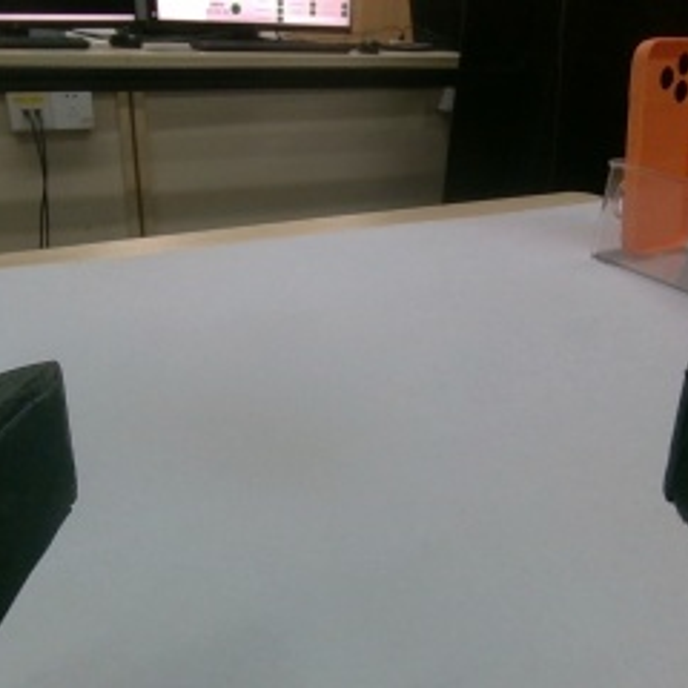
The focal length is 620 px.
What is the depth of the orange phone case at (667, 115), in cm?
44.5
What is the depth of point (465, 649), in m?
0.180
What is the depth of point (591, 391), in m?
0.306
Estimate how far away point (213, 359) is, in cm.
32.1
